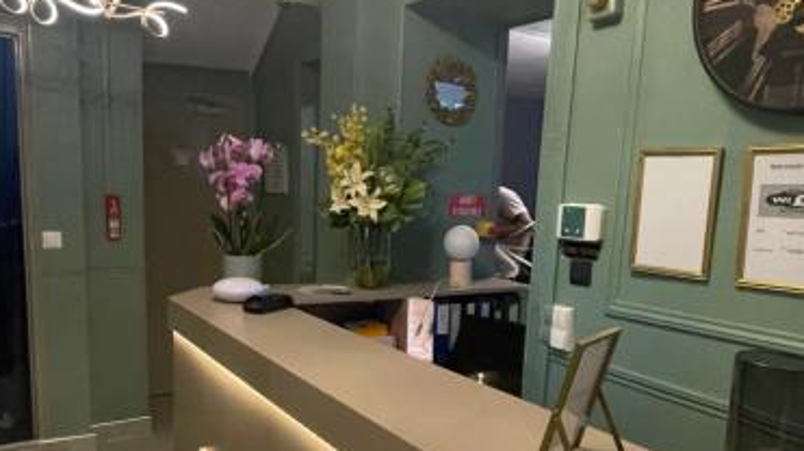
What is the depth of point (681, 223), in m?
1.856
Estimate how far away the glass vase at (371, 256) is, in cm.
260.0
